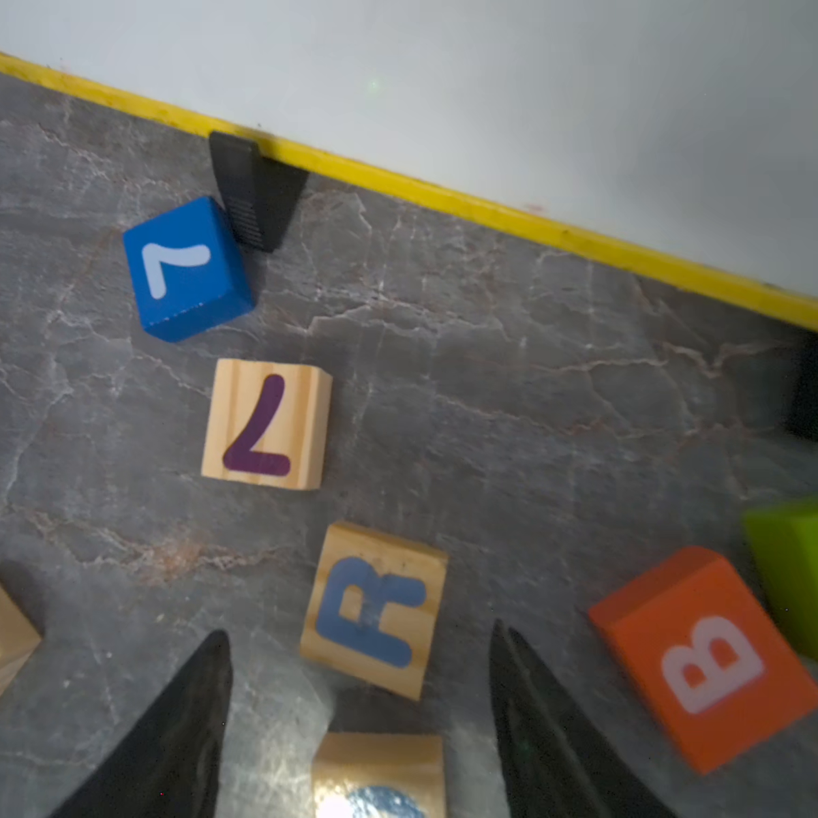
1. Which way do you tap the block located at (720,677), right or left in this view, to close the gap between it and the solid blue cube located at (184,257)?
Left
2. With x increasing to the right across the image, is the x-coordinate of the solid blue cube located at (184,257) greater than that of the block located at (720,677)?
No
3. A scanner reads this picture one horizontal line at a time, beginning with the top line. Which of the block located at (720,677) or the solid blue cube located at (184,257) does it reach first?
The solid blue cube
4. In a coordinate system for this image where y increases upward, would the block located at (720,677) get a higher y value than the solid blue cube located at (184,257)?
No
